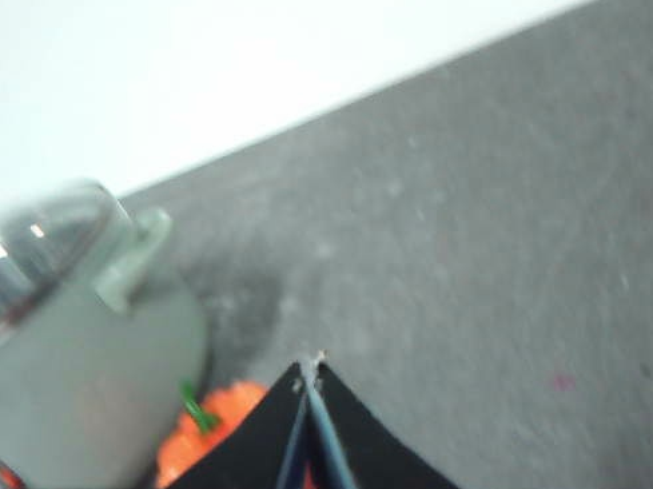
which way should the gripper go, right or left, to give the pot near (46,358) more room?
right
Where the pot near (46,358) is the reference, is the pumpkin near (211,430) right or left of it in the photo?
right
Can you tell me whether moving the gripper 0.3 metres forward would bring its fingertips beyond the pumpkin near (211,430)? Write 1 for yes and 0 for no.
1
